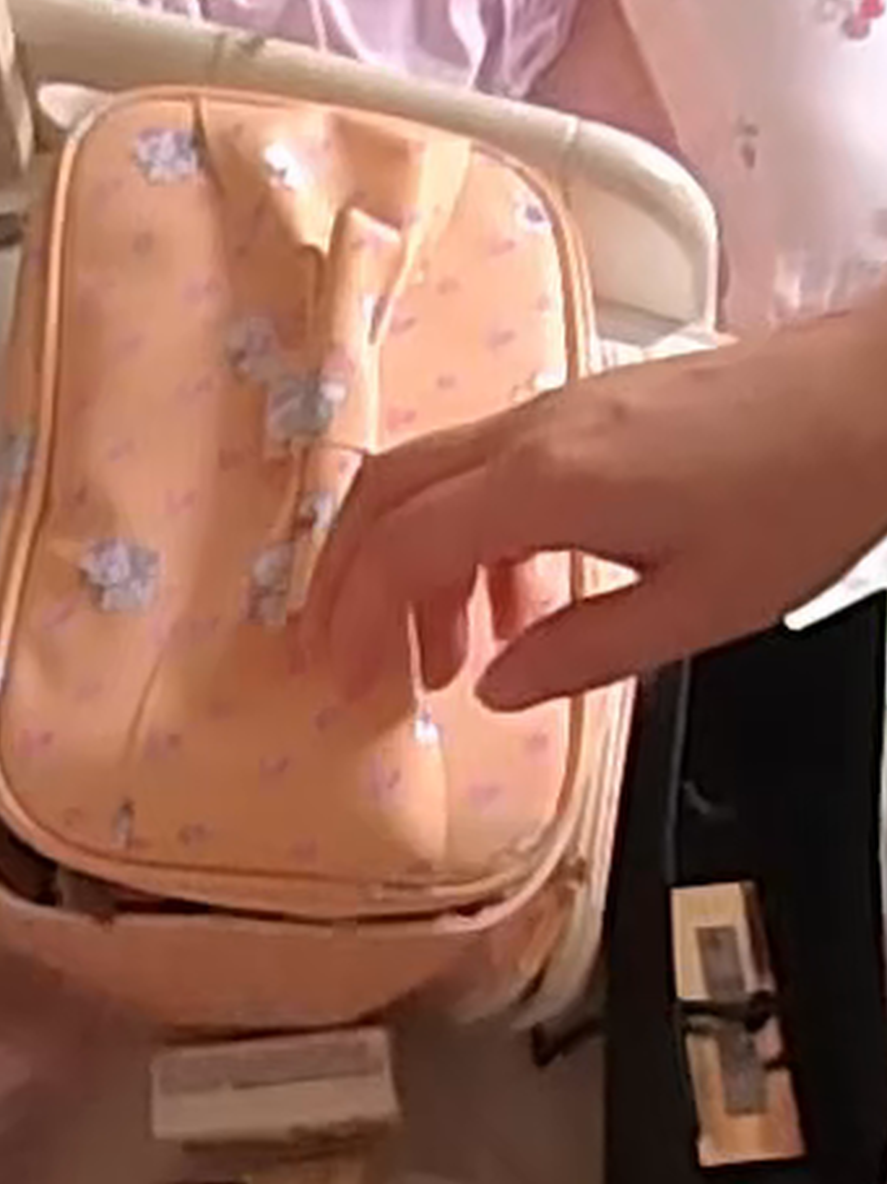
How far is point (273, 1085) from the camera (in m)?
0.548
